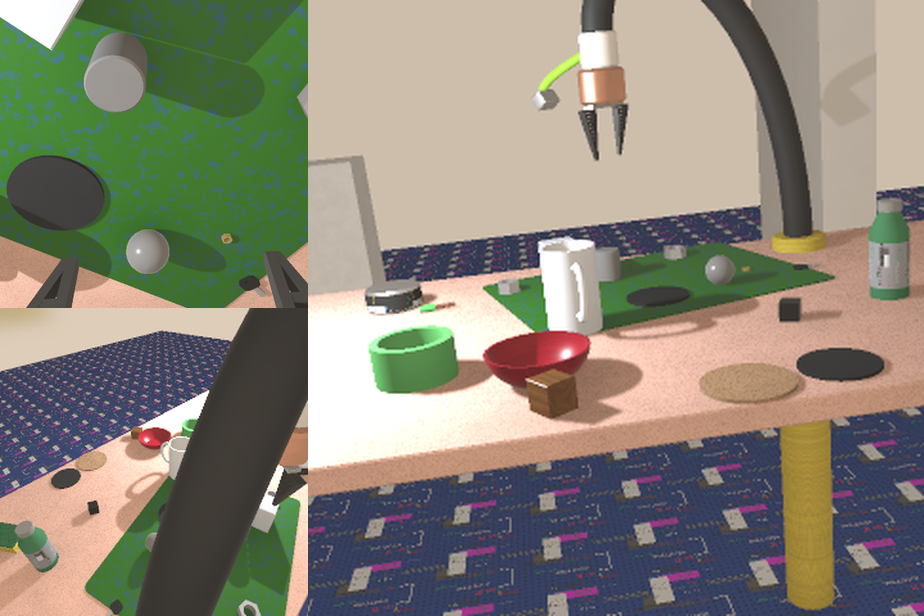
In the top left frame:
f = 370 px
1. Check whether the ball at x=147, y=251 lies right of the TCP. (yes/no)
No.
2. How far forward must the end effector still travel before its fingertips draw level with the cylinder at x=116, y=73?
13.9 centimetres.
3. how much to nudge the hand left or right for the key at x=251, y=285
Right by 10.5 centimetres.
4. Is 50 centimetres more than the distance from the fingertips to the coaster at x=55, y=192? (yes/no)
Yes.
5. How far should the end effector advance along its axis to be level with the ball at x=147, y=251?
15.0 centimetres.
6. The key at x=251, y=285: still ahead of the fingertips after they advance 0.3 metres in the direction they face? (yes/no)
No.
